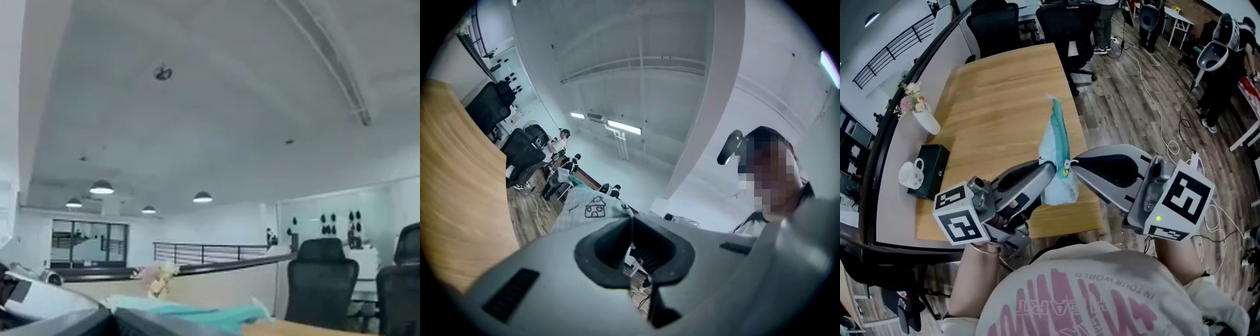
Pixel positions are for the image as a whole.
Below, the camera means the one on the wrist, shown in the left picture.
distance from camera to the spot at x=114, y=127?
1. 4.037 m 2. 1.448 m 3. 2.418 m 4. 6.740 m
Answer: 1. 4.037 m
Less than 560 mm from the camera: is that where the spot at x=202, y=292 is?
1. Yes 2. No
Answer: 2. No
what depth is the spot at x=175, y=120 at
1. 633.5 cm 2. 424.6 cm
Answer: 2. 424.6 cm
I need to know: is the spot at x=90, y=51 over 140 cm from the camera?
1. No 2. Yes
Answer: 2. Yes
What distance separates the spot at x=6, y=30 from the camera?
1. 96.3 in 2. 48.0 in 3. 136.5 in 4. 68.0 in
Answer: 4. 68.0 in
